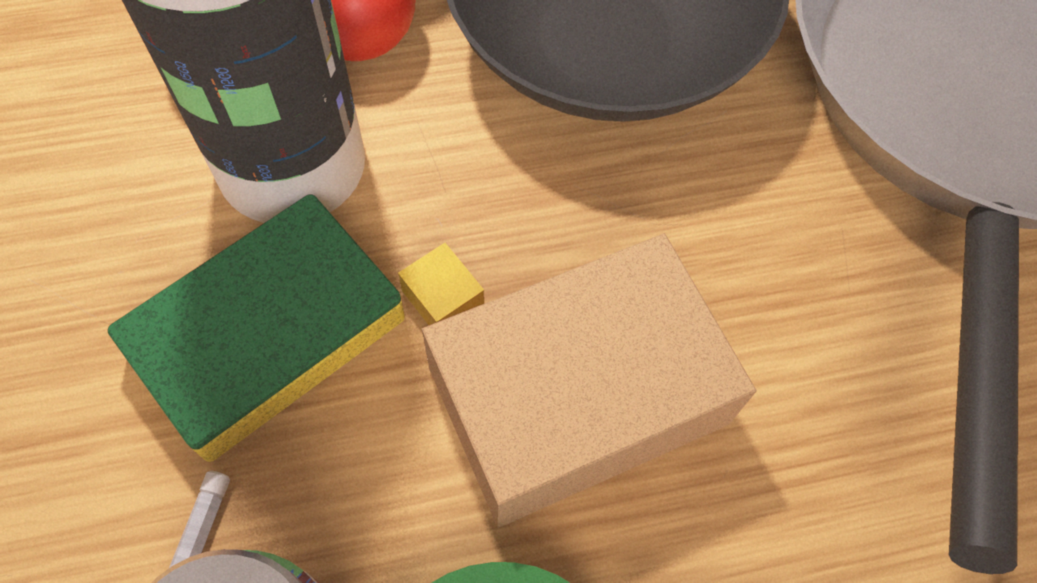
### Could you estimate how far the block located at <440, 286> is from the camera? [mm]
410

### In this picture, how far from the camera is the sponge located at <258, 326>? [mm]
392

### Along the viewing direction, how far away is the box located at <584, 376>? [mm]
363

### depth check: the surface at <510, 357> beyond the surface at <1004, 130>? True or false?
false

### 1000mm — is the surface at <426, 120> closer than that to the camera? True or false?
true

### the surface at <1001, 19> further than 700mm from cam
True or false?
false

### depth of the surface at <713, 180>
[mm]
462

### depth of the surface at <474, 236>
[mm]
444

